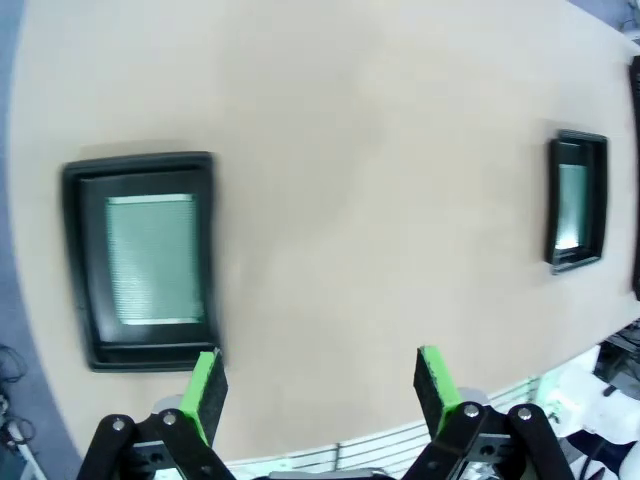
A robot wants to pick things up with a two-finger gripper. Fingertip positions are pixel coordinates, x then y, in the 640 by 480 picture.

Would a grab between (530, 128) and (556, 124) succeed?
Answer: No

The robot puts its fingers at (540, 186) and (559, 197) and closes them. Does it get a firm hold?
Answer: Yes

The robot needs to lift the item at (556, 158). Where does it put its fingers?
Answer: [[581, 273], [582, 238]]

